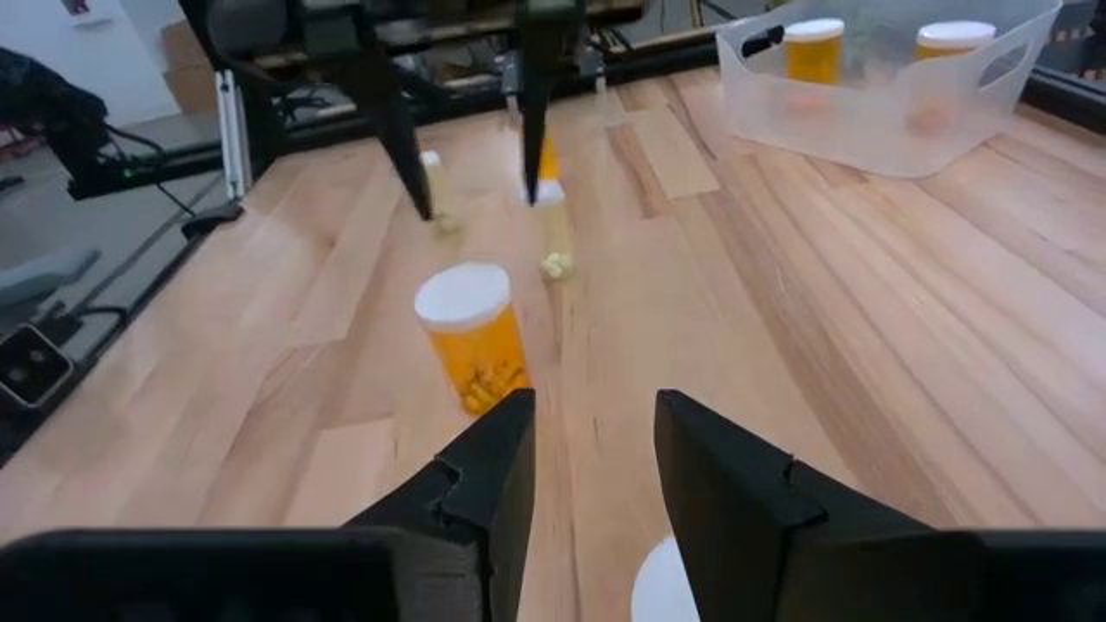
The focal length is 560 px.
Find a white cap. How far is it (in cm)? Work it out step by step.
Pixel: (462, 299)
Edge pixels: (418, 314), (509, 280)
Size in the image = sqrt((509 - 418)**2 + (314 - 280)**2) = 97 px
Real size ~ 4.3 cm
Distance from the camera = focal length * real size / size in the image = 560 * 4.3 / 97 = 24.8 cm
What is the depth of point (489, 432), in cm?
8.4
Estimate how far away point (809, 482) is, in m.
0.07
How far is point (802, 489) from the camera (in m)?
0.07
